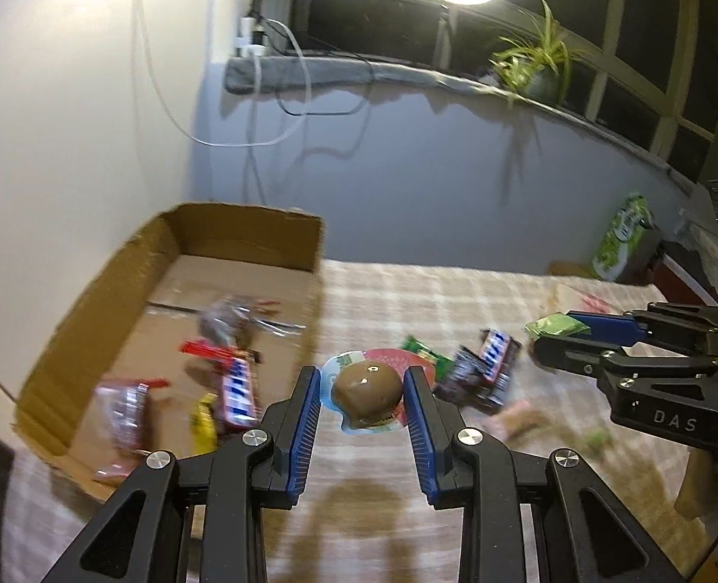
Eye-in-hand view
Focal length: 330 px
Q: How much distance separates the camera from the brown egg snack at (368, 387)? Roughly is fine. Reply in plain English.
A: From the viewpoint of this photo, the brown egg snack at (368, 387) is 0.11 m away.
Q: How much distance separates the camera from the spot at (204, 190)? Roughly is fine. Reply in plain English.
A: From the viewpoint of this photo, the spot at (204, 190) is 0.63 m away.
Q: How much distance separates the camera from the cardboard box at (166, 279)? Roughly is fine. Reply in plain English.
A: From the viewpoint of this photo, the cardboard box at (166, 279) is 0.28 m away.
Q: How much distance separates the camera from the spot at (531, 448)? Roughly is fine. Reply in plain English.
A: From the viewpoint of this photo, the spot at (531, 448) is 0.20 m away.
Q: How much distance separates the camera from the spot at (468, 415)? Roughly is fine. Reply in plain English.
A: From the viewpoint of this photo, the spot at (468, 415) is 0.22 m away.
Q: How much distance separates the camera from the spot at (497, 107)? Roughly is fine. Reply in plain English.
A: From the viewpoint of this photo, the spot at (497, 107) is 0.59 m away.
